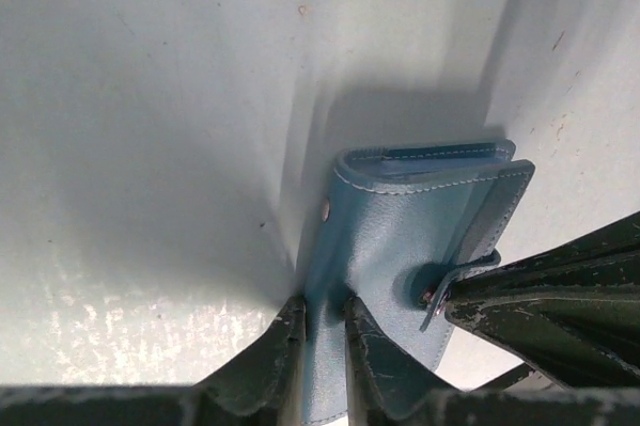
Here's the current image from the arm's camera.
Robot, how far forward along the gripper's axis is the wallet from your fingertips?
1.2 centimeters
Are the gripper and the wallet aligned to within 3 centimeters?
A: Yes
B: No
B: No
